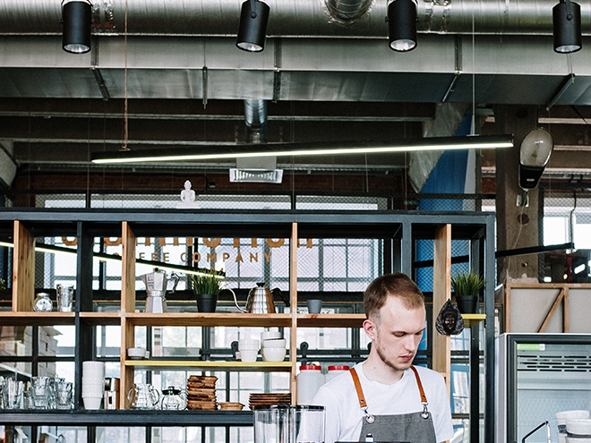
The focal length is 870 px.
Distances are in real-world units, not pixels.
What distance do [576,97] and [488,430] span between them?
10.1ft

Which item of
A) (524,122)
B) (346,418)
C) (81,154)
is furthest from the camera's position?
(81,154)

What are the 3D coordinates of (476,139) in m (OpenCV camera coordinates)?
(1.27, -0.58, 6.07)

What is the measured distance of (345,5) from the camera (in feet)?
18.3

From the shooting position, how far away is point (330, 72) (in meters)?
6.50

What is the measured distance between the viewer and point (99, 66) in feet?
21.0

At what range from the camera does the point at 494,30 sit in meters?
5.92

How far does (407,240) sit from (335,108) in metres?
4.93

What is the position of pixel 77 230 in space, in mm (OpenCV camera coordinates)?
(-1303, 53, 5220)

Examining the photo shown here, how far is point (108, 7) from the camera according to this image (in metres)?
5.72

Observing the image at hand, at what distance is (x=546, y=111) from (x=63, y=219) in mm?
6534

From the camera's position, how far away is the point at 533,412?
592 centimetres

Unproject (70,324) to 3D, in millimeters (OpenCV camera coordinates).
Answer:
(-1347, 616, 5229)

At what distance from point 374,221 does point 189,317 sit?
1232mm

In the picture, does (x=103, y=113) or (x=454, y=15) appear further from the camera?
(x=103, y=113)

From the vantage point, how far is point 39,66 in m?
6.42

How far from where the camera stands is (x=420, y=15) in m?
5.85

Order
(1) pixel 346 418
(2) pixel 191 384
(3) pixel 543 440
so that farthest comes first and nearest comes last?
(3) pixel 543 440, (2) pixel 191 384, (1) pixel 346 418

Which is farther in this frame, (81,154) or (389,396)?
(81,154)

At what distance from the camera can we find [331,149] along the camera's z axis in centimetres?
644

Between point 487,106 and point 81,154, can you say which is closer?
point 487,106

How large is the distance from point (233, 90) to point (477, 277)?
2838 mm

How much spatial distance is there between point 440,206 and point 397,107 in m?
1.24
